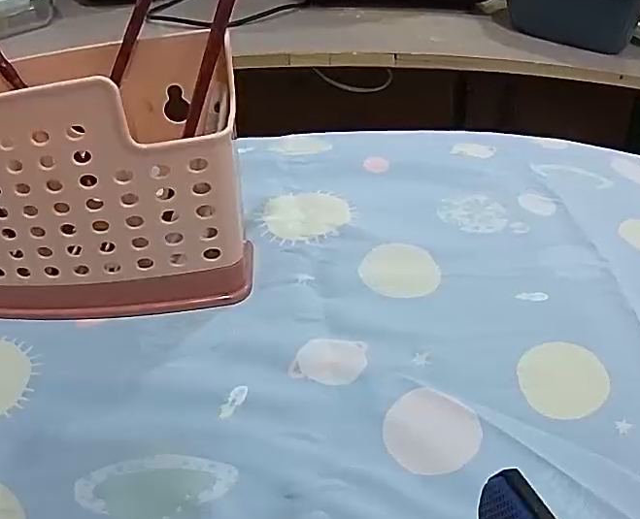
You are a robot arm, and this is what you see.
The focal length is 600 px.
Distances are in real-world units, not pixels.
Query: Can you estimate how far the spot at [572, 131] is from the spot at [445, 454]? Round it.
Result: 0.70 metres
Query: From where this photo was taken, how far away is the spot at [525, 236]? Round it.
Result: 0.40 metres
Query: So how far away from us is the spot at [572, 131] in this picture? Round it.
Result: 0.82 metres
Query: Of the spot at [350, 457] and the spot at [592, 305], which lies nearer to the camera?
Result: the spot at [350, 457]
